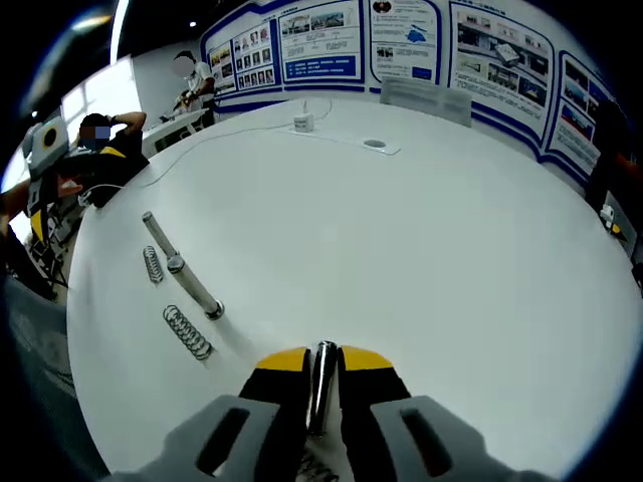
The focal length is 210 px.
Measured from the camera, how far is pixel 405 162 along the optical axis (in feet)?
0.98

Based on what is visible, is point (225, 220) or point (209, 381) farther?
point (225, 220)

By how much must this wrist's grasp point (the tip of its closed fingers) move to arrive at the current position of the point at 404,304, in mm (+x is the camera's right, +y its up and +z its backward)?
(52, 22, -14)

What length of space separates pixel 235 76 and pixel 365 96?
8.110ft

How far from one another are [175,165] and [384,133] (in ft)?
1.61

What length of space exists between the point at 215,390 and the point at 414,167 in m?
0.35

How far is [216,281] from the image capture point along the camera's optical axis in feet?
0.52

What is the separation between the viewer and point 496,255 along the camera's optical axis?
164 mm

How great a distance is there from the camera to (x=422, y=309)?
13.6 centimetres

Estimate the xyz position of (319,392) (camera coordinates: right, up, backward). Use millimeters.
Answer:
(-3, -79, -97)

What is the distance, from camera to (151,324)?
0.13 m

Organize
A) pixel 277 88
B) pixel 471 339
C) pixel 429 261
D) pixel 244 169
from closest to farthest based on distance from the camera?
1. pixel 471 339
2. pixel 429 261
3. pixel 244 169
4. pixel 277 88

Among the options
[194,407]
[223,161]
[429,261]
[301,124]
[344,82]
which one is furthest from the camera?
[344,82]

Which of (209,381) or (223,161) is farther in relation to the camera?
(223,161)

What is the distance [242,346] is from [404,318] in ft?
0.36

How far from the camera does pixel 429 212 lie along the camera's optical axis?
21.1 centimetres

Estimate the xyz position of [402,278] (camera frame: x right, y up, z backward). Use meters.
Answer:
(0.059, -0.023, -0.155)

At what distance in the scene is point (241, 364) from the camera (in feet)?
0.37

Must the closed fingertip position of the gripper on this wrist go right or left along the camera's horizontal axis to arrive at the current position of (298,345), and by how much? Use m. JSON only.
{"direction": "left", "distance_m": 0.021}

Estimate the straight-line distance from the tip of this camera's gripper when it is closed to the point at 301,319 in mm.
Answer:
26

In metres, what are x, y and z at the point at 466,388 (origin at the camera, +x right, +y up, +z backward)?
(0.091, -0.090, -0.091)

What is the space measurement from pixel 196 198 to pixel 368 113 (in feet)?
1.89

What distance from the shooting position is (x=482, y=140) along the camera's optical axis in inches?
19.23

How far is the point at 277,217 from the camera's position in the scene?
21.2 cm

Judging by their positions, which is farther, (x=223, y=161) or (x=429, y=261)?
(x=223, y=161)

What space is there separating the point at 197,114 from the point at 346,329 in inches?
92.20

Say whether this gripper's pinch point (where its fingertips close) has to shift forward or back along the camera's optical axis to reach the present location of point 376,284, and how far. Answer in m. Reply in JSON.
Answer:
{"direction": "forward", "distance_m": 0.027}
